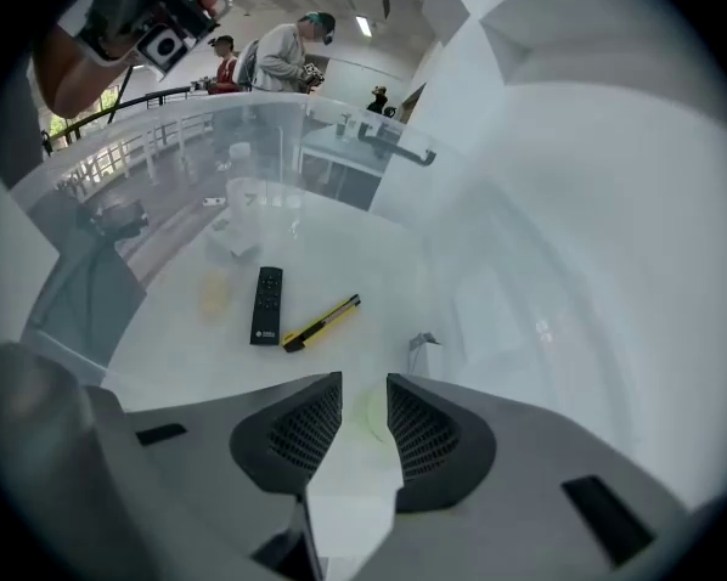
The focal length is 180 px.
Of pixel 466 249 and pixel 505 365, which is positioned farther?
pixel 466 249

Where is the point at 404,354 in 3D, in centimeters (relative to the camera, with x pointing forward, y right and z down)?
(33.6, 7.8, 12.2)

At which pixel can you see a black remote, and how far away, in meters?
(266,305), 0.282 meters

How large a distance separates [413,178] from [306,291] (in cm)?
38.7

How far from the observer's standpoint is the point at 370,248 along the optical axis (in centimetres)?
47.5

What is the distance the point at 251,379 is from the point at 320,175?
50.1 cm

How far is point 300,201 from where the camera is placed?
1.609 ft

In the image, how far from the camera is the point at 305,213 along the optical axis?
1.573 feet

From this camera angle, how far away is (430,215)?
55.0 cm

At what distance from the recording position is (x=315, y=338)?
0.956 feet

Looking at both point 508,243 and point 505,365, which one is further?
point 508,243

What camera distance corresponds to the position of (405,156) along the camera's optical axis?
1.191 feet

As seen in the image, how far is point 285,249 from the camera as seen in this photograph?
1.264 ft

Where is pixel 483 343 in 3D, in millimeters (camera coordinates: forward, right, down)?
(256, 189, 84)

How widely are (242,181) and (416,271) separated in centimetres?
46.2

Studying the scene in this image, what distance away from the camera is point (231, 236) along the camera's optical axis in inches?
12.53

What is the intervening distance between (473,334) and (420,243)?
363mm

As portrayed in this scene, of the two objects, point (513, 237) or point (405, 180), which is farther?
point (405, 180)

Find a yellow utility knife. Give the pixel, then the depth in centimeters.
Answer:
[321,323], 30.4 centimeters
